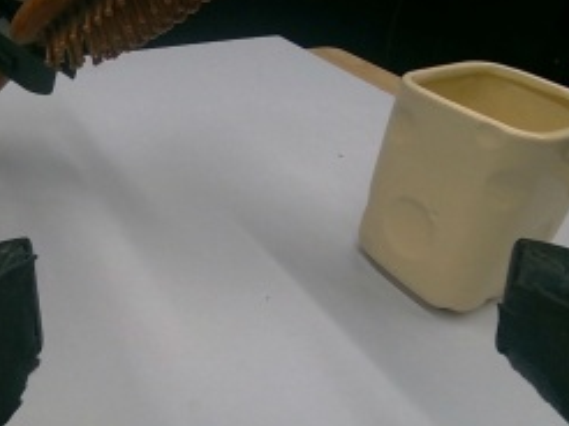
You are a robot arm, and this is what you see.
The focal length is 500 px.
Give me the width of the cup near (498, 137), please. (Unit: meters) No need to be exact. 0.09 meters
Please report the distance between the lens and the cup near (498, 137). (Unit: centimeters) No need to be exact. 21 centimeters
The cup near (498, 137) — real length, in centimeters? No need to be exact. 13 centimeters
